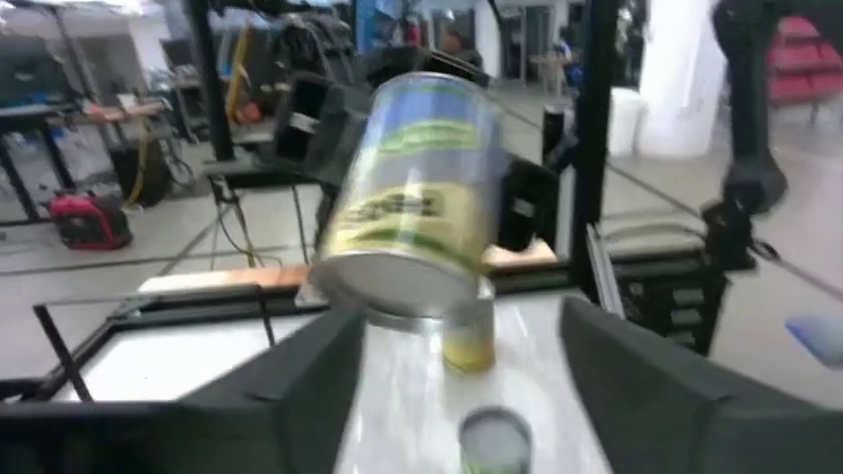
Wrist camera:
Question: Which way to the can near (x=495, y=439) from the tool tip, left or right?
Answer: right

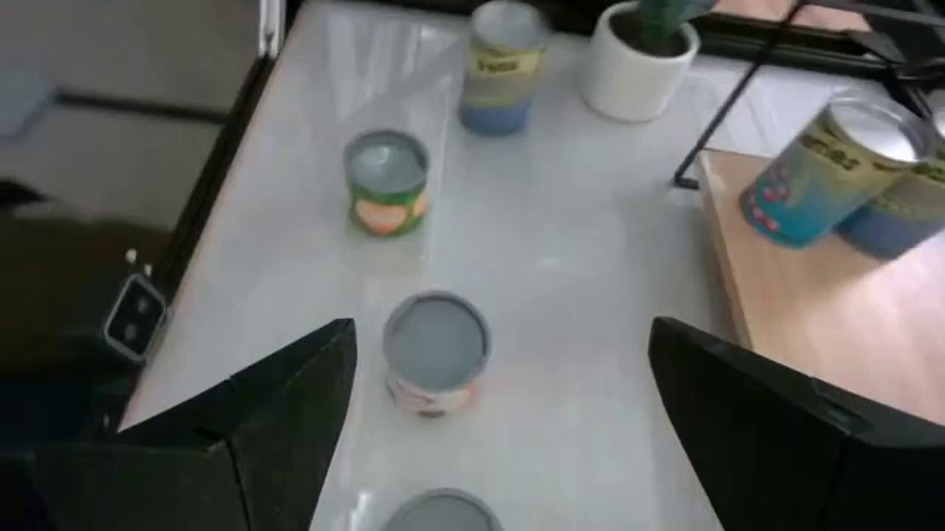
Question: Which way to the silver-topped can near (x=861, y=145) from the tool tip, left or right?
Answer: right

